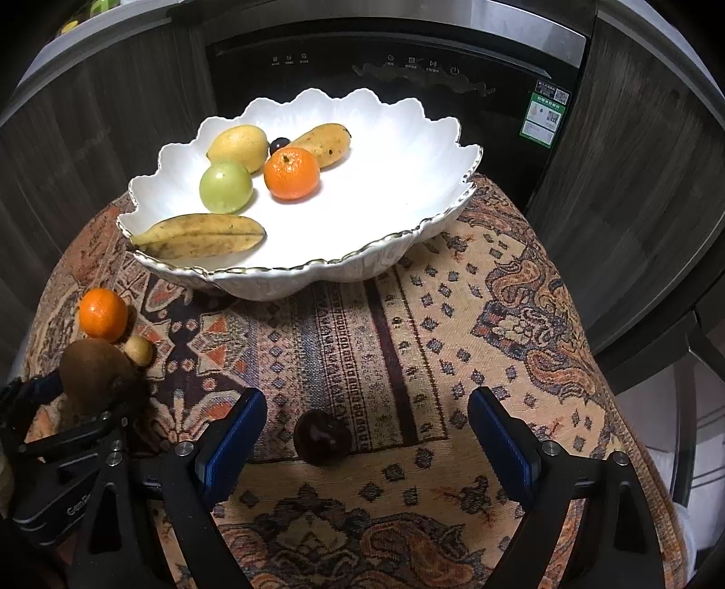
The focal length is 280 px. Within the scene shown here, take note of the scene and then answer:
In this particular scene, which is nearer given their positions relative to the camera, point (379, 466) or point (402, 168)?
point (379, 466)

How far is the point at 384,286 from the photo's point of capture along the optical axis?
18.5 centimetres

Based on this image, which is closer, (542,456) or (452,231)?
(542,456)

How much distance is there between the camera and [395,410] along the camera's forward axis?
0.466 feet

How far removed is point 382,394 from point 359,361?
2.3 cm

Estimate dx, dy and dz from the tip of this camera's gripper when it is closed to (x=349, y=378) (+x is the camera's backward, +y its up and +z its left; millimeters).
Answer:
(-22, 0, 10)

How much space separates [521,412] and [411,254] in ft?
0.43

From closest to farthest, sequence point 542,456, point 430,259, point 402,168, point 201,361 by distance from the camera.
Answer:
1. point 542,456
2. point 201,361
3. point 430,259
4. point 402,168

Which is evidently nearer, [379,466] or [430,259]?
[379,466]

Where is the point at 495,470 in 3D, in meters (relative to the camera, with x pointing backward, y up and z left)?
(-0.079, -0.055, -0.045)

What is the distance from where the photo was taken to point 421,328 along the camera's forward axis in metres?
0.17

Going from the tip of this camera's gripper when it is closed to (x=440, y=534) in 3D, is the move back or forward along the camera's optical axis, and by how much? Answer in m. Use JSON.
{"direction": "back", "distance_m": 0.025}

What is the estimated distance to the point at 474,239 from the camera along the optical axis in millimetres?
211

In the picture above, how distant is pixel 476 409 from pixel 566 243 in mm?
398

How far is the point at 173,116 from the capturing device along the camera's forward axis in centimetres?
34.3

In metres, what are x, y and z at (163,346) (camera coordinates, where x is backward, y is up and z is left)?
(-0.157, -0.024, 0.141)

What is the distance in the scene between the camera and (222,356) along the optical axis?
157 mm

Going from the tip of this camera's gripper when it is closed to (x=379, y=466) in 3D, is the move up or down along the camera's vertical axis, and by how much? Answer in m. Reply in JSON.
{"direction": "down", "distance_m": 0.041}

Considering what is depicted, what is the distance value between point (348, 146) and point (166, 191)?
0.18m

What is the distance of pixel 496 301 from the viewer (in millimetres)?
180

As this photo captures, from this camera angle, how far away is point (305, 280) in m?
0.13

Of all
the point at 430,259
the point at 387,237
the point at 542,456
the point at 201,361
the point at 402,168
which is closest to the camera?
the point at 542,456

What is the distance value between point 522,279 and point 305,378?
17.0 cm

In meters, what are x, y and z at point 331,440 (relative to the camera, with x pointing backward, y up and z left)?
(-0.116, -0.057, 0.016)

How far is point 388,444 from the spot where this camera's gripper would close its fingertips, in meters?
0.03

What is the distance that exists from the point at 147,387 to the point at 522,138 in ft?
1.50

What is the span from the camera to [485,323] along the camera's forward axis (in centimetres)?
17.1
